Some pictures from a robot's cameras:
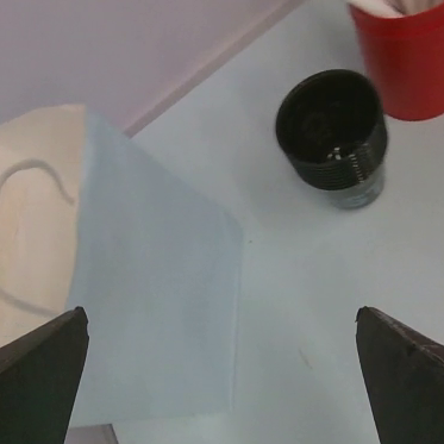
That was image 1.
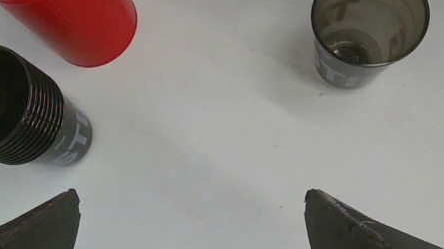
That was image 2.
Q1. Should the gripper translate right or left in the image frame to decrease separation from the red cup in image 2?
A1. left

